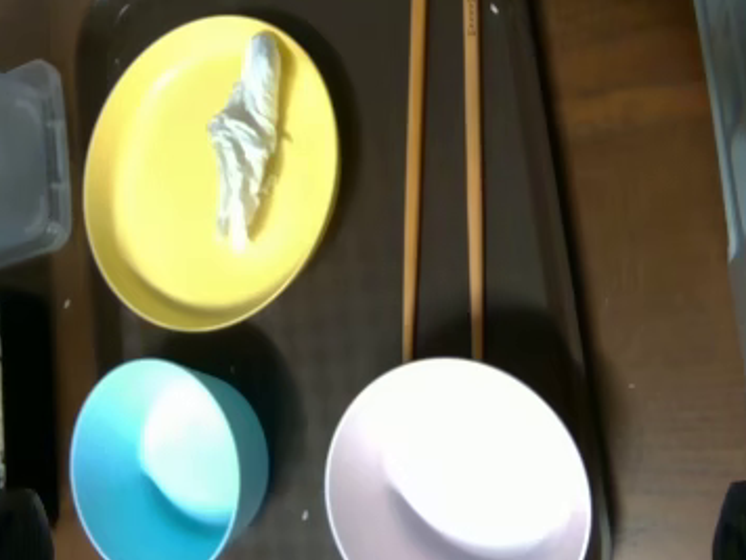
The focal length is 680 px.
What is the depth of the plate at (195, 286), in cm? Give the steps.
Actual span ≈ 18.2 cm
Edges: (211, 17), (211, 328)
Apparent span = 328 − 17 = 311 px
Depth = focal length × actual span ÷ apparent span = 680 × 18.2 ÷ 311 = 39.8 cm
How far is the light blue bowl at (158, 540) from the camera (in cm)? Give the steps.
Actual span ≈ 12.0 cm
Edges: (89, 538), (236, 391)
Apparent span = √((236 − 89)² + (538 − 391)²) = 208 px
Depth = focal length × actual span ÷ apparent span = 680 × 12.0 ÷ 208 = 39.2 cm
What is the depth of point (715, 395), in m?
0.293
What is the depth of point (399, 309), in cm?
35.6
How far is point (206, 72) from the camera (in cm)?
41.4
